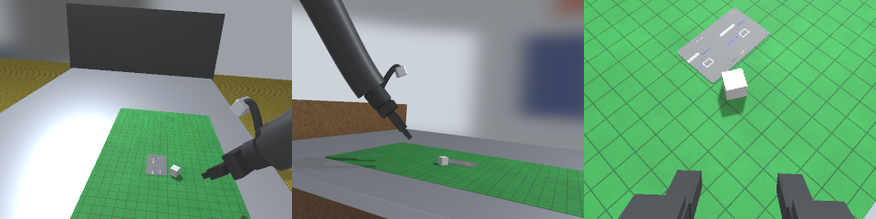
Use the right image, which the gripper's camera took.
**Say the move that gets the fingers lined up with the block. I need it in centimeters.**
left: 0.6 centimetres, then up: 3.5 centimetres

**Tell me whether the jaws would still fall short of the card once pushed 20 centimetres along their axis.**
no

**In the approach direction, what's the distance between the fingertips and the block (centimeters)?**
10.0 centimetres

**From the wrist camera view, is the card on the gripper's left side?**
yes

